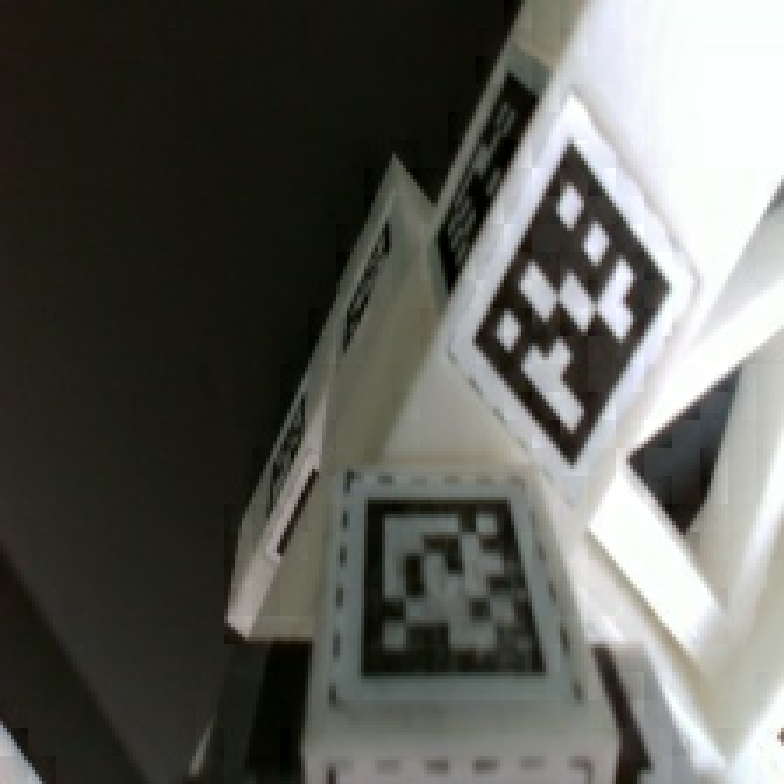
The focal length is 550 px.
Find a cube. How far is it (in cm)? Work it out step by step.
Position in the image: (449, 642)
Endpoints: (320, 626), (579, 626)
Size in the image = 579 - 320 = 259 px
Actual size ≈ 2.9 cm
Distance from the camera = focal length · actual size / size in the image = 550 · 2.9 / 259 = 6.2 cm
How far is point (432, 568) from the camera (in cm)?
6.5
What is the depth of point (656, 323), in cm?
7.4
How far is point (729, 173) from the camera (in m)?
0.070
